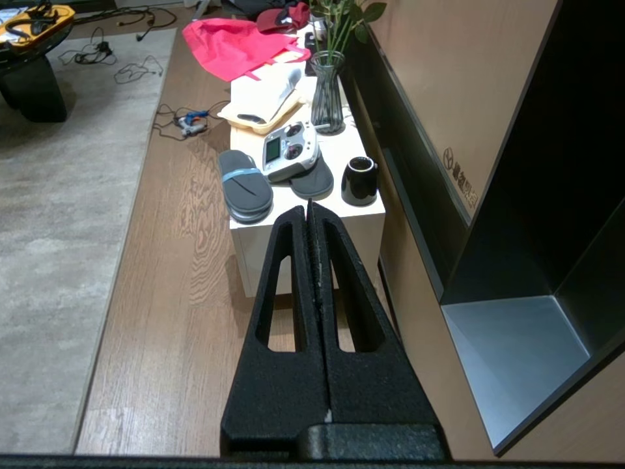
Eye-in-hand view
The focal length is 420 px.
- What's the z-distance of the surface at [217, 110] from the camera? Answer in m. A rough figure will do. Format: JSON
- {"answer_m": 2.1}
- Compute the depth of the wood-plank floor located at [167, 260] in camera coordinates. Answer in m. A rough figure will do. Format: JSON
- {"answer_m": 1.4}
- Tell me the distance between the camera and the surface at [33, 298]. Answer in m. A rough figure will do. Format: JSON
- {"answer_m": 1.3}
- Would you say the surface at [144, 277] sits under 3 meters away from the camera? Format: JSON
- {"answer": true}
